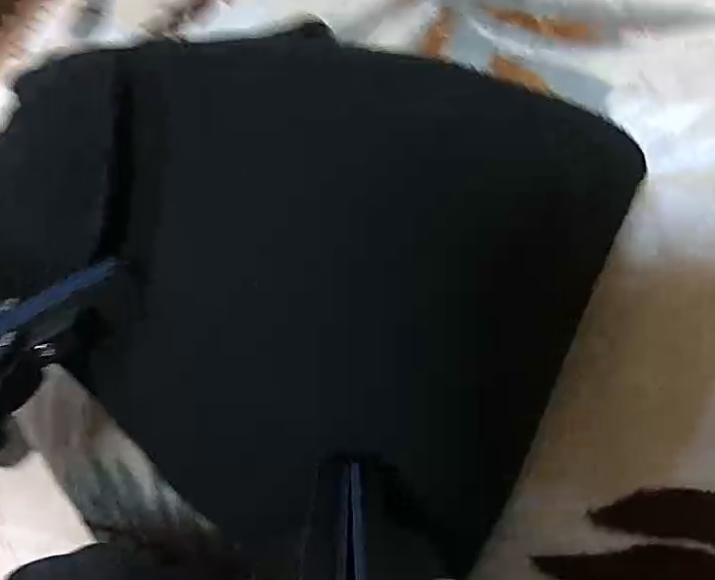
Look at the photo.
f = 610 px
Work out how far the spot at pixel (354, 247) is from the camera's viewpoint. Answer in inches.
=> approx. 5.9 inches
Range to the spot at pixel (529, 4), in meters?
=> approx. 0.180 meters
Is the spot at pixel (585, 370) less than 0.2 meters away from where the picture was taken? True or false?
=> true
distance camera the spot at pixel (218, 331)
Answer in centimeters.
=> approx. 16.8 centimeters
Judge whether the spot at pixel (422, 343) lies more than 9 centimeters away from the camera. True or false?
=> true
